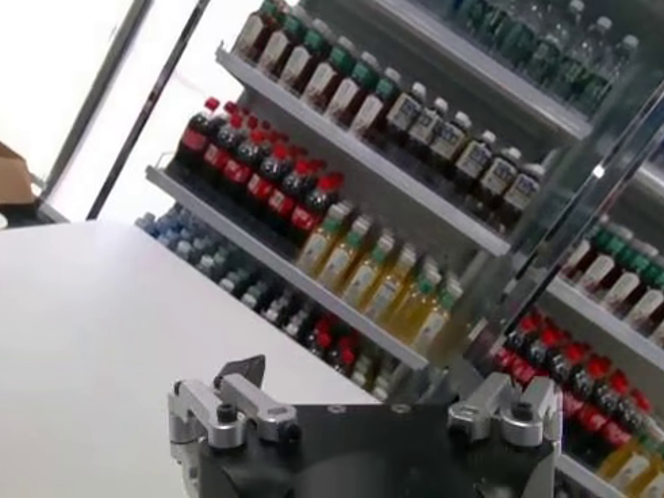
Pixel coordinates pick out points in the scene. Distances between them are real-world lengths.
The estimated distance from pixel 11,148 to pixel 613,99 is 88 in.
The z-distance from the camera to pixel 250,234 is 45 in.
The camera sees pixel 549,367 at a depth of 44 in.
Pixel 208,183 appears at a camera distance of 46 in.
In this photo, of pixel 11,148 and pixel 613,99, the one closer to the camera is pixel 613,99.
